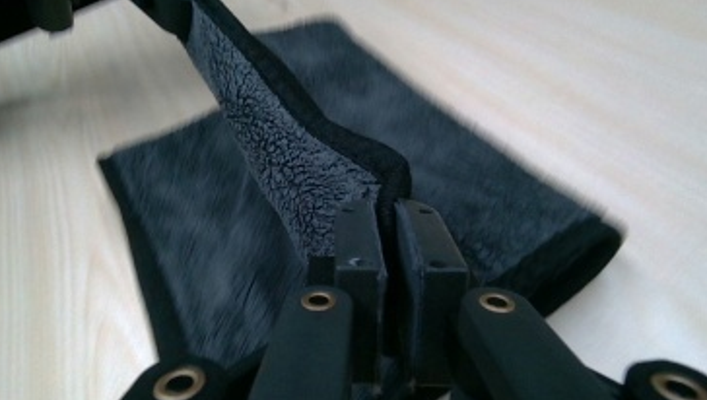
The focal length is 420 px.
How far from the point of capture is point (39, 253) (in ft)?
0.720

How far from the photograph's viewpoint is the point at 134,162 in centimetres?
25.2

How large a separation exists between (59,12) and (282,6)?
0.576ft

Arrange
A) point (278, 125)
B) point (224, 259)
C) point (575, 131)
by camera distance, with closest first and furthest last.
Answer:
1. point (278, 125)
2. point (224, 259)
3. point (575, 131)

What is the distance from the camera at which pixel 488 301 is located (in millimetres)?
71

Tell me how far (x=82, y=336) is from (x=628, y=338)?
0.216 metres

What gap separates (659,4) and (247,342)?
30.8cm

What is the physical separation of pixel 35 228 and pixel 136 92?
12.6cm

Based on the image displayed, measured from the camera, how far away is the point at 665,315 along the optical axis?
147 mm

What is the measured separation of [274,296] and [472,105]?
0.483 feet

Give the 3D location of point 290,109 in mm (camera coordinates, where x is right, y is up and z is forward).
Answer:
(-23, 32, 151)

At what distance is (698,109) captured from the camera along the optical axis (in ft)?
0.671

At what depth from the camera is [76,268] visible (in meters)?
0.208

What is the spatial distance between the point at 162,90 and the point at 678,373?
326mm

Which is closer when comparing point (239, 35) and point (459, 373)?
point (459, 373)

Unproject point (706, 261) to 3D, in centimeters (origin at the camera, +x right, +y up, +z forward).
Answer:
(12.9, -2.2, 15.7)

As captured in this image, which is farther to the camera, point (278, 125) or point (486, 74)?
point (486, 74)

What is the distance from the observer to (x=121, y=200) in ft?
0.766

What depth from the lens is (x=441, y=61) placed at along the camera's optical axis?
0.266 metres

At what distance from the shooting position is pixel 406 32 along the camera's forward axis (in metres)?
0.296

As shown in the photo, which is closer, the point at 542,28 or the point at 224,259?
the point at 224,259

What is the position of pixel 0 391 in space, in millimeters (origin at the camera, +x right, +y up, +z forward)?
(-148, -80, 171)

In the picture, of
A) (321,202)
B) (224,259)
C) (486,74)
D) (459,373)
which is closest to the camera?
(459,373)
